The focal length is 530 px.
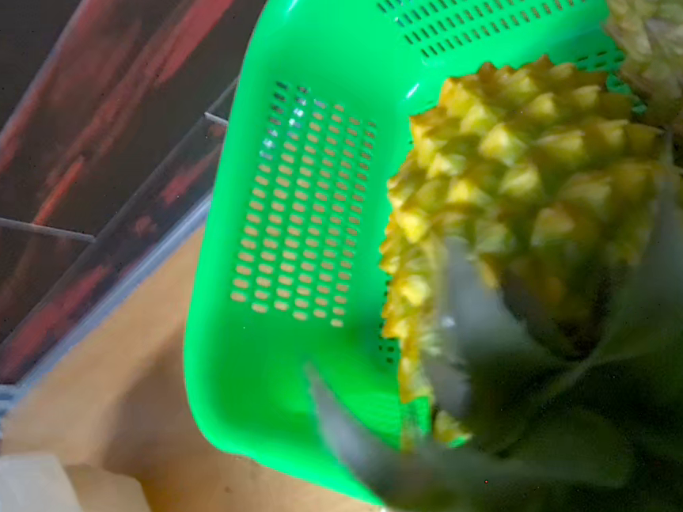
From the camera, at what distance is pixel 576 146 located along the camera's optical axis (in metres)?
0.129

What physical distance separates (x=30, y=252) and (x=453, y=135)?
0.635 m

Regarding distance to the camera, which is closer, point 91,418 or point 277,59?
point 277,59

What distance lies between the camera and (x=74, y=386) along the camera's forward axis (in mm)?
749

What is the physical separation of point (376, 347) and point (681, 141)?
0.240 meters

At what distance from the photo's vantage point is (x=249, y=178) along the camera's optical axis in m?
0.345

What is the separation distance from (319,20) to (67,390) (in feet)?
1.942

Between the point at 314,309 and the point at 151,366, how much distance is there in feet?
1.001

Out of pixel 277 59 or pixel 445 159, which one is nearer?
pixel 445 159

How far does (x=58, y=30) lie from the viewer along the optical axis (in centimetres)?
46.9

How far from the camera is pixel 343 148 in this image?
0.369 metres

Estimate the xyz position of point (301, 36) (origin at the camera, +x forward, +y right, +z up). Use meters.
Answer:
(0.349, -0.018, 0.122)

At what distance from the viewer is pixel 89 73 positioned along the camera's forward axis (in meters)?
0.502

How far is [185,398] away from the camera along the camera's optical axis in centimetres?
53.0

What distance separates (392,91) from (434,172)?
0.751ft

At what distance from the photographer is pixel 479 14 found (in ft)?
0.984

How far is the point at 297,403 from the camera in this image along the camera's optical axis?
0.299m

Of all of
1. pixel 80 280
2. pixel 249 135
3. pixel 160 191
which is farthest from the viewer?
pixel 80 280

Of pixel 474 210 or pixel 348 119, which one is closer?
pixel 474 210

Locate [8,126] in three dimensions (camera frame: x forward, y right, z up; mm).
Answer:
(542, -253, 95)

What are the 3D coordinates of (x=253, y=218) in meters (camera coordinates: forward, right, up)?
(0.344, -0.046, 0.020)

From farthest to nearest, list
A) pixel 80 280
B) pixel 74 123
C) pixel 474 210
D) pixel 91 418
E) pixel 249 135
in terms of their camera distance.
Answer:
1. pixel 80 280
2. pixel 91 418
3. pixel 74 123
4. pixel 249 135
5. pixel 474 210

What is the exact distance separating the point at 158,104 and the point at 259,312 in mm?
268
